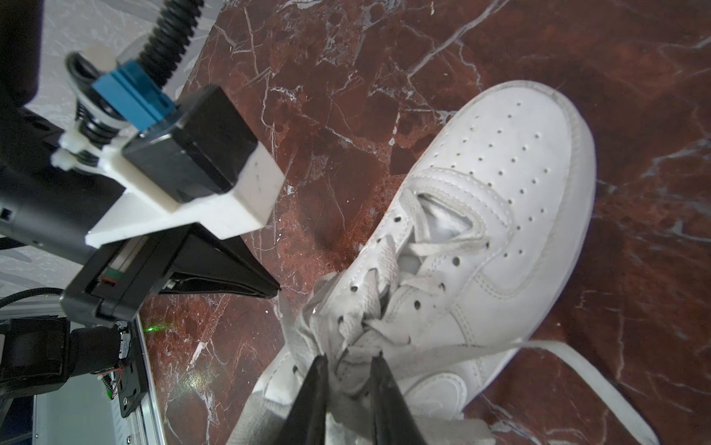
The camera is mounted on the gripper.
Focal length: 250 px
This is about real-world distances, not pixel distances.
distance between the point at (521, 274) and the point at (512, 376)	7.4 cm
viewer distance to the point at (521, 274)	11.6 cm
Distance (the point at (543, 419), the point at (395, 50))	27.5 cm
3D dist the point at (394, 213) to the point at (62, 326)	49.6 cm
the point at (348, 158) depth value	24.0 cm
